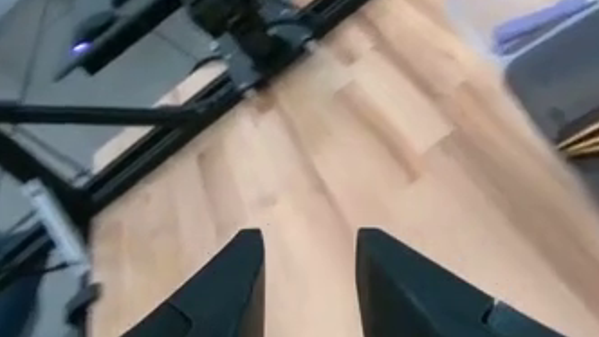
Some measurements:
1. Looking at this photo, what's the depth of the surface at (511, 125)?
Its depth is about 52.7 cm.
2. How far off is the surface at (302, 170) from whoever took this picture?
Roughly 65.3 cm.
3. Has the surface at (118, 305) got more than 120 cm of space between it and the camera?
No
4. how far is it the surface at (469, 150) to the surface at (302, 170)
Straight line: 19.2 cm.
